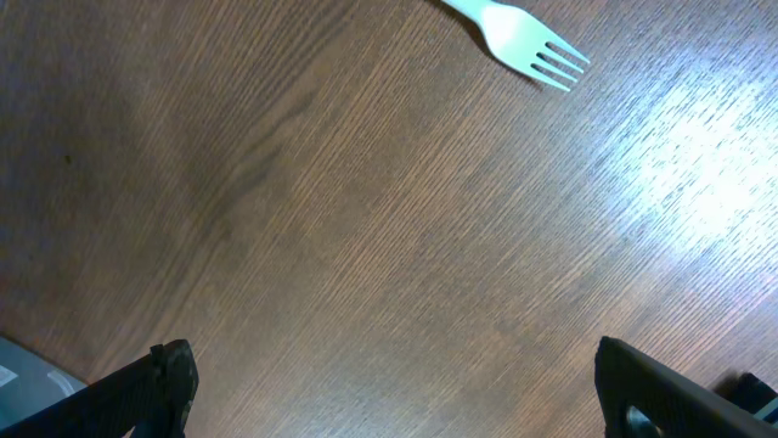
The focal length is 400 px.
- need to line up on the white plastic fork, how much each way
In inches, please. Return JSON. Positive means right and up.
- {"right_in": 2.7, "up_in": 2.8}
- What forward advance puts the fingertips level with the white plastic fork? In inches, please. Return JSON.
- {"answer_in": 6.1}
